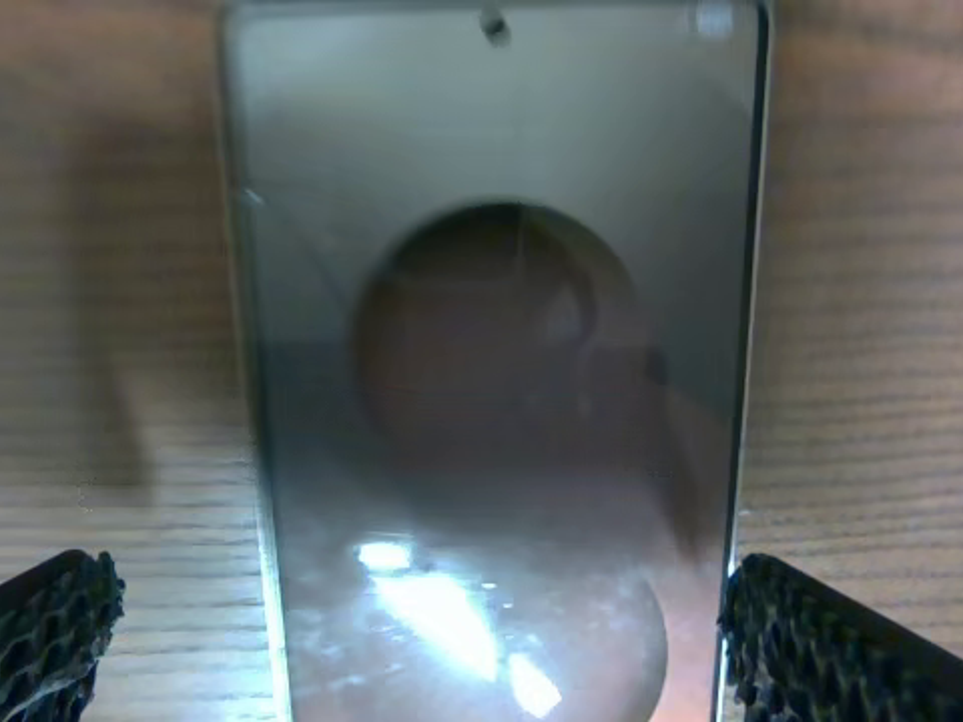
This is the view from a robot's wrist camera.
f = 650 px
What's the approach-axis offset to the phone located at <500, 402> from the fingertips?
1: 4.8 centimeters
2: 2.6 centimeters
2

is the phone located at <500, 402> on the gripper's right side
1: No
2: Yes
2

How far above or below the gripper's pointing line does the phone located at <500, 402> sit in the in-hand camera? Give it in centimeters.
1.7 centimeters up.

